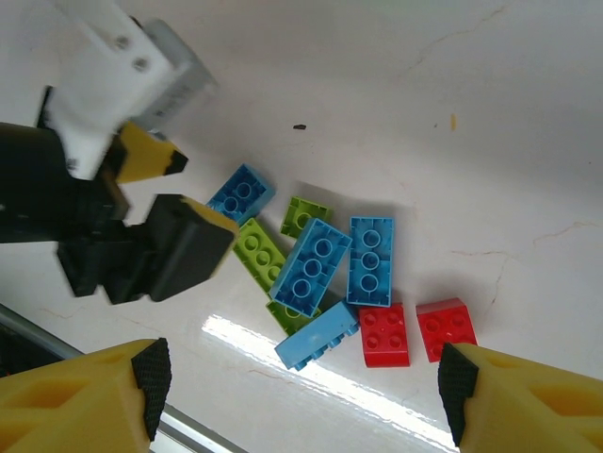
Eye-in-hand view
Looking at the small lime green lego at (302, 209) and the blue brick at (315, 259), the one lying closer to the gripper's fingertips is the blue brick.
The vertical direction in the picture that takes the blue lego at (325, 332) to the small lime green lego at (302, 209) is up.
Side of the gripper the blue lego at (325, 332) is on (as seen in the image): right
